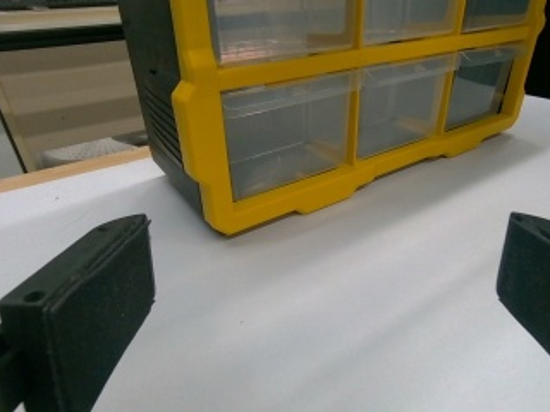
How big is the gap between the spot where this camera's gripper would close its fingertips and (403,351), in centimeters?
11.5

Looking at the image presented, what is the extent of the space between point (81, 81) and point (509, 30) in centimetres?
125.7

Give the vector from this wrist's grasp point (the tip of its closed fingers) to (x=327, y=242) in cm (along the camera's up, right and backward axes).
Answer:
(-2.0, 2.5, -15.9)

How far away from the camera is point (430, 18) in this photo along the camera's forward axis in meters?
0.310

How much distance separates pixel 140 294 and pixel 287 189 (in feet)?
0.689

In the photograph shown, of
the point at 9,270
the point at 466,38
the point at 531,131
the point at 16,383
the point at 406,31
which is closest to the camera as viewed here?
the point at 16,383

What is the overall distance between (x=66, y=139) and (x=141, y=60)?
45.80 inches

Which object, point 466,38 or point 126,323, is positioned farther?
point 466,38

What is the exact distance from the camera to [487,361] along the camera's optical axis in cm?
18.0

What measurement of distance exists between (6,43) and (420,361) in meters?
1.066

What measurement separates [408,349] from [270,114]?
0.171 meters

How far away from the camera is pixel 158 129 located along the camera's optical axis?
30.2 cm

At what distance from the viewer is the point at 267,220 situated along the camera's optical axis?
0.983ft

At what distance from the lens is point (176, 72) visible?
22.8cm

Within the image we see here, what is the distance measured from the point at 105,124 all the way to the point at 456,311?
1.373 metres

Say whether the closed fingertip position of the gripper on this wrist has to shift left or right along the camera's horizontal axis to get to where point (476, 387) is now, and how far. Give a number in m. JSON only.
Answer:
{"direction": "right", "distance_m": 0.081}

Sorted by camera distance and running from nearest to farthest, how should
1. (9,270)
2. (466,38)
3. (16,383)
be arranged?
(16,383)
(9,270)
(466,38)

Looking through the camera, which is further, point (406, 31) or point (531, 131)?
point (531, 131)

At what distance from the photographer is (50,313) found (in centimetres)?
5.8

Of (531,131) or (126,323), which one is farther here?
(531,131)

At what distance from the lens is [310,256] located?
258 millimetres

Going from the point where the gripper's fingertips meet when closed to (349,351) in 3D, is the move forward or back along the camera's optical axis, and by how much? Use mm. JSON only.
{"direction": "forward", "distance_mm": 78}

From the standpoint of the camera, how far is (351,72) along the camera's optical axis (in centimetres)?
27.6

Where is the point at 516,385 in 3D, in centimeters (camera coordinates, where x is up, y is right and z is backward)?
(-8.3, 11.2, -16.9)

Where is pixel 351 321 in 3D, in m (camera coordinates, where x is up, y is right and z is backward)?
(-0.065, 0.043, -0.206)

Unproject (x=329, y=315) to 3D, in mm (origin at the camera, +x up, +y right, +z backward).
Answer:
(-62, 31, -212)

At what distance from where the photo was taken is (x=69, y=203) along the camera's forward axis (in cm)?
33.7
